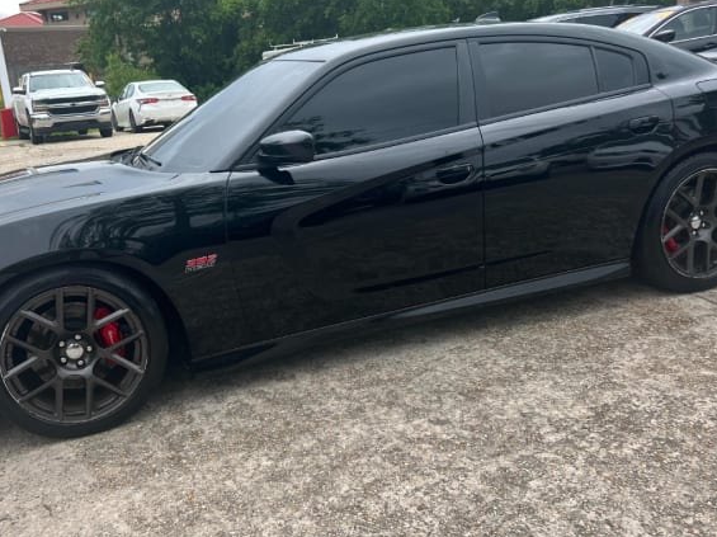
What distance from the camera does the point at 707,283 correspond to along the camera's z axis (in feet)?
14.1

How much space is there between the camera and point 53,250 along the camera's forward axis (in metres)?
2.97

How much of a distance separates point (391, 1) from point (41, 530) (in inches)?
1398

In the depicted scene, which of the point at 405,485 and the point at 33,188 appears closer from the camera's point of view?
the point at 405,485

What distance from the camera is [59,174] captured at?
3.66 meters

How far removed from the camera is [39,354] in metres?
3.02

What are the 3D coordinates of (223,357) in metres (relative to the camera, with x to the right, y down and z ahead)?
(-0.59, 0.39, 3.35)

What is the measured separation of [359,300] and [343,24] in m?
33.9

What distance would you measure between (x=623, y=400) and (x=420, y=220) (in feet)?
3.76

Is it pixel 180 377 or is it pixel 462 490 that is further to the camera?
pixel 180 377

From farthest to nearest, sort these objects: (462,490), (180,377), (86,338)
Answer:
(180,377)
(86,338)
(462,490)

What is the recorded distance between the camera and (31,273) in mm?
2991

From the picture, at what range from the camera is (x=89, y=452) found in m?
3.02

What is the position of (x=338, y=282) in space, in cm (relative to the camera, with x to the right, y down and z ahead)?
(-9, 6, 347)

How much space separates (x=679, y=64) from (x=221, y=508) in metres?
3.29

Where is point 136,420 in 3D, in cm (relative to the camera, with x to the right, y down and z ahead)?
(-95, 65, 325)

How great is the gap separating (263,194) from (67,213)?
813 mm

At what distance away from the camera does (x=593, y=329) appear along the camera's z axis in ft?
12.8

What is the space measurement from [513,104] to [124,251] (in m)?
1.99

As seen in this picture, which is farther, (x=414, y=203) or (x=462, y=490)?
(x=414, y=203)

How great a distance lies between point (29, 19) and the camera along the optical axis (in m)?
63.7

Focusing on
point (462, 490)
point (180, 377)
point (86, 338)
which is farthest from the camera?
point (180, 377)

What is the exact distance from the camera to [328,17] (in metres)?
36.0
